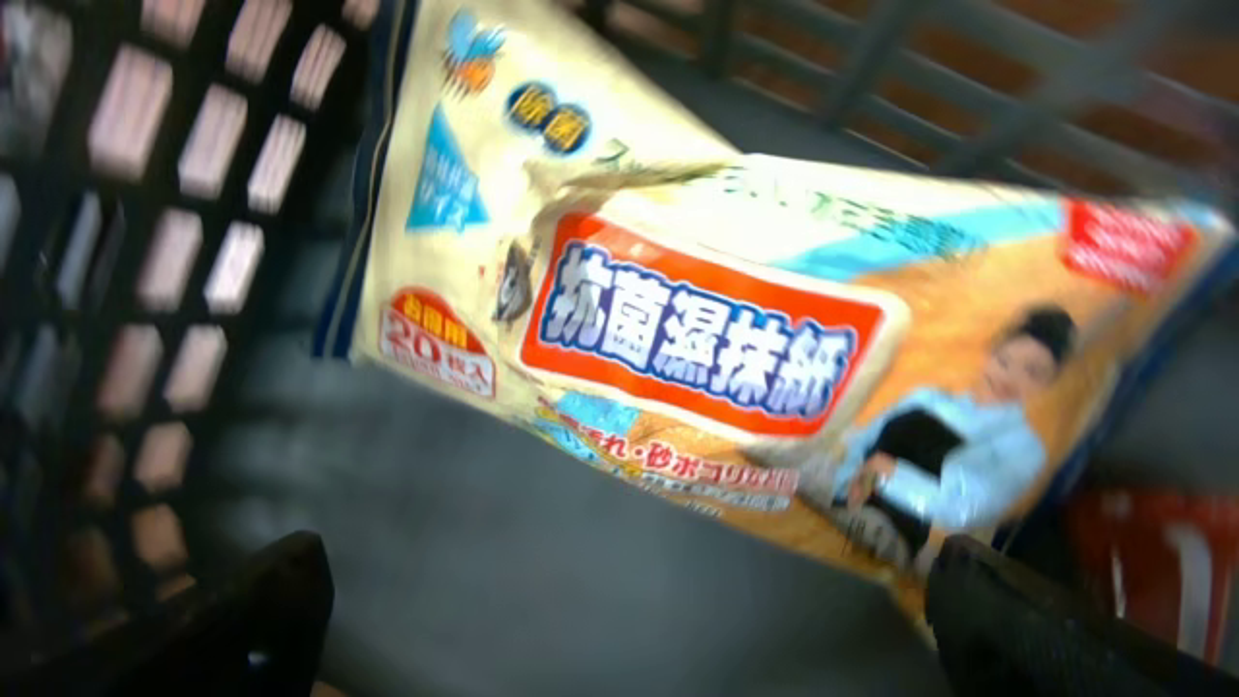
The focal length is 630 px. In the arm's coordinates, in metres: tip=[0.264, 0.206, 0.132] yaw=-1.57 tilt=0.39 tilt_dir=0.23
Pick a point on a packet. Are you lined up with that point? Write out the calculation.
Packet: pixel (815, 341)
Where the gripper would land: (646, 451)
Error right in the image ≈ 0.043 m
Error up in the image ≈ 0.031 m
Image right, in the arm's axes = (cos(yaw), sin(yaw)) = (cos(-1.57), sin(-1.57)) = (0.001, -1.000)
Image up, in the arm's axes = (-sin(yaw), cos(yaw)) = (1.000, 0.001)
Move = error right × image right + error up × image up = 0.043 × (0.001, -1.000) + 0.031 × (1.000, 0.001) = (0.031, -0.043) m
New position = tip + move = (0.264, 0.206) + (0.031, -0.043) = (0.295, 0.163) m
Distance to move = √(0.031² + (-0.043)²) = 0.053 m
Lined up (within 0.02 m)? 0.053 ≥ 0.02, so no
